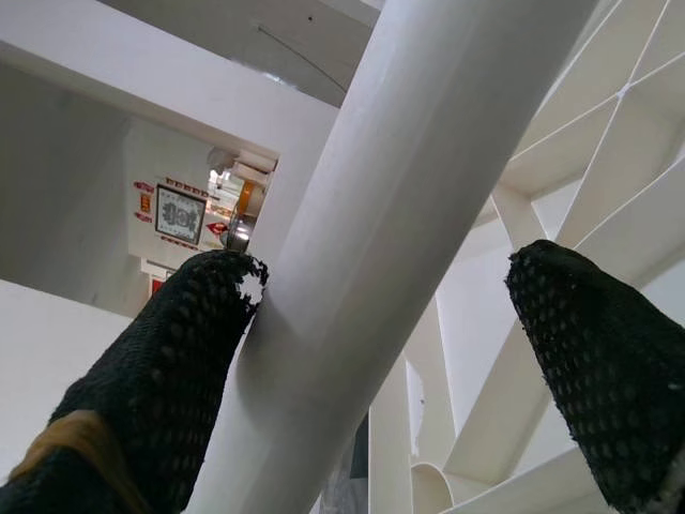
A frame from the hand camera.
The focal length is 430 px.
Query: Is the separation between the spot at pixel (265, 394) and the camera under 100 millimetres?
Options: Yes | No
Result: Yes
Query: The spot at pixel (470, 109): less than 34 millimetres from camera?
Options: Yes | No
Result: No
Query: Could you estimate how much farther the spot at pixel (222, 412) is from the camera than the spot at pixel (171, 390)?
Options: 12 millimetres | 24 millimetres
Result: 24 millimetres
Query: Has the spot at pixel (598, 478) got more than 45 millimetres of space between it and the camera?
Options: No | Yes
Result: Yes
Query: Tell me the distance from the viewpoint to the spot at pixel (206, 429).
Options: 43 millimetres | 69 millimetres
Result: 69 millimetres
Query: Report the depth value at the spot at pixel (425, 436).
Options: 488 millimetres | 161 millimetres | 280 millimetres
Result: 280 millimetres
